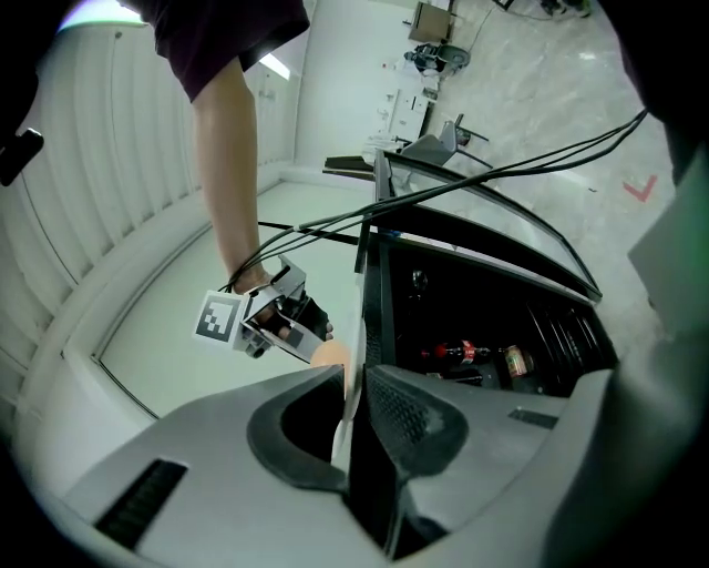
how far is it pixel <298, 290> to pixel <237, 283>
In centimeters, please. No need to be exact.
9

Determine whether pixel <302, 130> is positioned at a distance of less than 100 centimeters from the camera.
No.

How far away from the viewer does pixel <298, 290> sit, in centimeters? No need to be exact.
23

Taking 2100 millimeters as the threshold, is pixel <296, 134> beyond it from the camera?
Yes.

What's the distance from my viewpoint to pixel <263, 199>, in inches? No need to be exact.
84

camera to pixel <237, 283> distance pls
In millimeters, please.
213

